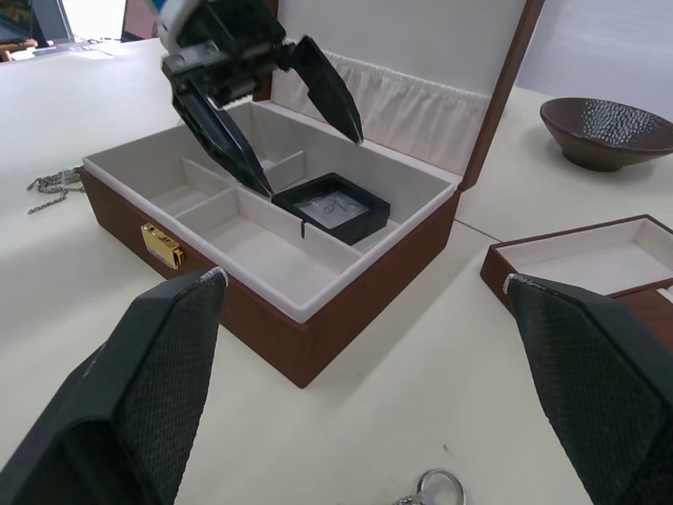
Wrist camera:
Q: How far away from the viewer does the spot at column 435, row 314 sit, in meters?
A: 0.274
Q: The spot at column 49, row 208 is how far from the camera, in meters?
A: 0.339
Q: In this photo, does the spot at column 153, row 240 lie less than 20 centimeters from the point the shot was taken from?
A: no
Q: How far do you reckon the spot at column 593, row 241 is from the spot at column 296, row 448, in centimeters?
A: 27.8
